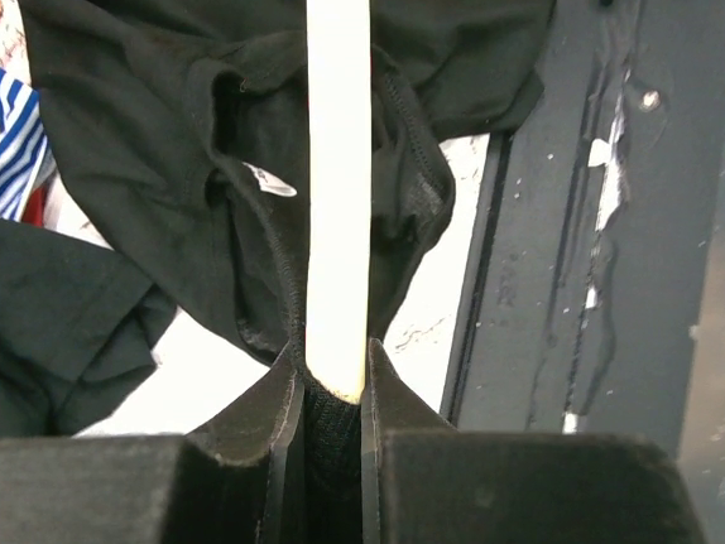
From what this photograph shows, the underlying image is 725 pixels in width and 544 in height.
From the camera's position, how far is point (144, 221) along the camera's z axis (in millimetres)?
294

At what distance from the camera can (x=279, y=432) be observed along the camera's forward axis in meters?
0.078

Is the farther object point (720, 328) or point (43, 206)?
point (43, 206)

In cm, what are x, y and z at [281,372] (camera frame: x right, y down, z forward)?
(-1.8, 2.2, 10.9)

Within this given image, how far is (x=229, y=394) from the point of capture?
0.976 ft

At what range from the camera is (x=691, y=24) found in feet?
0.987

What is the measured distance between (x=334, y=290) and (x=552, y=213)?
23.4cm

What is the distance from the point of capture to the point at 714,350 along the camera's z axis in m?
0.275

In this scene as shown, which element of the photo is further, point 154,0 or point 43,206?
point 43,206

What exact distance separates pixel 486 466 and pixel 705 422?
0.308 meters

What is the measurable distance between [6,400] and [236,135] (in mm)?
188

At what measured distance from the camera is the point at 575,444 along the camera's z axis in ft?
0.111

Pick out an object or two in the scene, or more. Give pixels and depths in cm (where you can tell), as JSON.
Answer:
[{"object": "hanger", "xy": [339, 165]}, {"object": "worktop", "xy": [201, 367], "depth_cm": 30.1}]

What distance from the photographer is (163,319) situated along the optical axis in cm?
30.2

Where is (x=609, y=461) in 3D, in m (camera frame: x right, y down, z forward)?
(0.017, 0.013, 0.033)

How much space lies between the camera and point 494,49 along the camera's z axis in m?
0.279

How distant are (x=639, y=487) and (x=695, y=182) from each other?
318 mm
